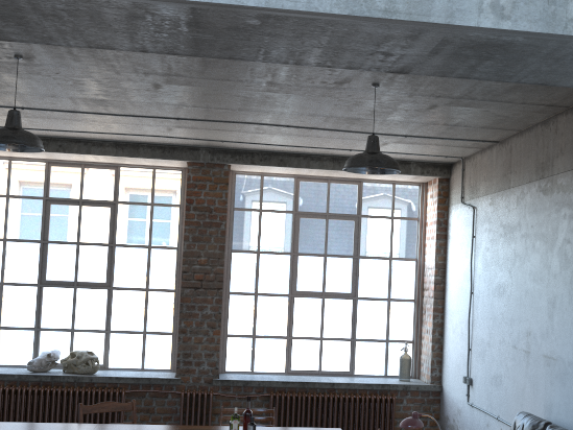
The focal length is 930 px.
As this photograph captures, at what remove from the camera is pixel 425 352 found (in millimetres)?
13035

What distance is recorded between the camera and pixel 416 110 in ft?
29.5

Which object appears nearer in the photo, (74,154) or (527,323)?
(527,323)

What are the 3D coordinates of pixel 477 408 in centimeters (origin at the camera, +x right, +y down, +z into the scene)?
(225, 229, 1076)

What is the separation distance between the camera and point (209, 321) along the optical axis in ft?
40.8

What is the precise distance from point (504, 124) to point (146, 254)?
5819 millimetres

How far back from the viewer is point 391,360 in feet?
43.9

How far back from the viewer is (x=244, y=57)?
530cm

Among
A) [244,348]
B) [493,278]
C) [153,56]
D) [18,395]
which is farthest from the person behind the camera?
[244,348]

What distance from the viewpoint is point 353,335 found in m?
13.3

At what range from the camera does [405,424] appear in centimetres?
892

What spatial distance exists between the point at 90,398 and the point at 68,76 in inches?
202

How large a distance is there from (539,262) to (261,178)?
5.32 meters

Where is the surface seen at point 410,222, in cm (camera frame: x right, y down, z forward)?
(183, 12, 1354)

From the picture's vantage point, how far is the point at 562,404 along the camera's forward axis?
820 centimetres

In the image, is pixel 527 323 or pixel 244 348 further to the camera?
pixel 244 348

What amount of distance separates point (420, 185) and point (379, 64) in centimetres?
846

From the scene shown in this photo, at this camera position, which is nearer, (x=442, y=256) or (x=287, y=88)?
(x=287, y=88)

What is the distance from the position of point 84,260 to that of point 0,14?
871cm

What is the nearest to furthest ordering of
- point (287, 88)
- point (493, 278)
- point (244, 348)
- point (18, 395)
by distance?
point (287, 88) < point (493, 278) < point (18, 395) < point (244, 348)

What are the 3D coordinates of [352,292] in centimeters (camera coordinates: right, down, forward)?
(96, 113, 1339)

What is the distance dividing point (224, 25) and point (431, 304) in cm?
878

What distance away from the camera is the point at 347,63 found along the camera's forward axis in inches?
207
